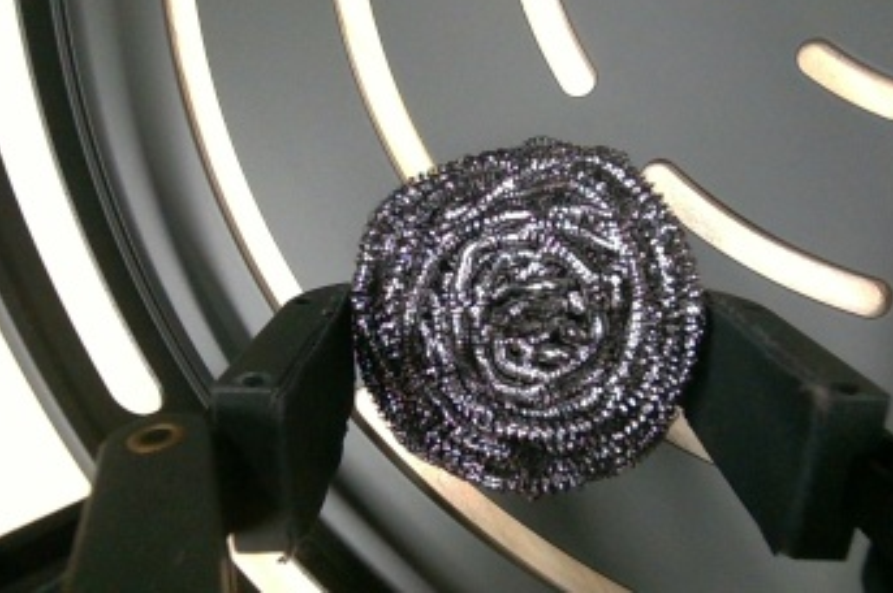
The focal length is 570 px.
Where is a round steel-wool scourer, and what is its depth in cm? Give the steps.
Position in the image: (529, 305)
Opposite edges: (363, 369), (694, 270)
Apparent size = sqrt((694 - 363)^2 + (369 - 270)^2) = 345 px
Physical size ≈ 4.6 cm
Distance from the camera = focal length * physical size / apparent size = 570 * 4.6 / 345 = 7.6 cm
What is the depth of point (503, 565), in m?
0.126
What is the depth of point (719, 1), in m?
0.121
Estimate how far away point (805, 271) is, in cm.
11.9
